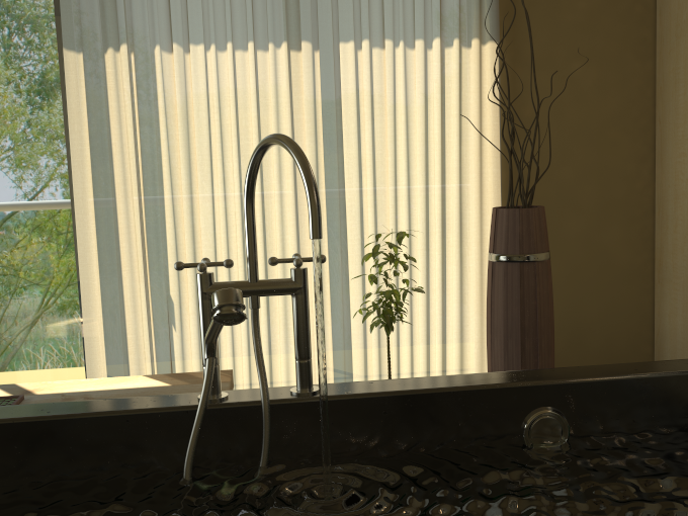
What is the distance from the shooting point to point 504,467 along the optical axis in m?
1.51

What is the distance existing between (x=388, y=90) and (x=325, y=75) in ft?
0.87

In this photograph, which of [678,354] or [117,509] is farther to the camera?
[678,354]

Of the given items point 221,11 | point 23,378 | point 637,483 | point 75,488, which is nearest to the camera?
point 637,483

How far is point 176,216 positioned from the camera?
3.67m

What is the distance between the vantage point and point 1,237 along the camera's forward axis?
3.84 meters

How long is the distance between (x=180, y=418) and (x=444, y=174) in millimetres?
2374

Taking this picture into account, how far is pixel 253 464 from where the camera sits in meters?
1.58

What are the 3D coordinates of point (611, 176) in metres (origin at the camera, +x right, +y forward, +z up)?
(1.16, 3.86, 0.35)

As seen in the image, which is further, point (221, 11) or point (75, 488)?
point (221, 11)

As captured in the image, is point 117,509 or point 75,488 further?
point 75,488

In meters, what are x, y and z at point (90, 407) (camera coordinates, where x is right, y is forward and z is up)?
(-0.44, 1.59, -0.26)

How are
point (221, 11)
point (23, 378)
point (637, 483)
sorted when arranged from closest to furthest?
point (637, 483), point (221, 11), point (23, 378)

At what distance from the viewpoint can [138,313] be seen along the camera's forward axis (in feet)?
12.2

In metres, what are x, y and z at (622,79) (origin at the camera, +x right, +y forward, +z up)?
(1.20, 3.81, 0.77)

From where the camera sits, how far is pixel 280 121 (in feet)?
12.1

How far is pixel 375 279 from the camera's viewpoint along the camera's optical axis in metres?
3.11

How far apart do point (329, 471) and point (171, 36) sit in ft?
8.47

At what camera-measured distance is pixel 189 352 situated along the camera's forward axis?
3733mm

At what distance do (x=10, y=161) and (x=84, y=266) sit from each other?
0.57 meters

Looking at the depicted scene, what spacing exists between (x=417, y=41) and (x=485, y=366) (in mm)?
1403

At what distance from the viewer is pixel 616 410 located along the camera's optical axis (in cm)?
163

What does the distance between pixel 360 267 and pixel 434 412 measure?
2190mm
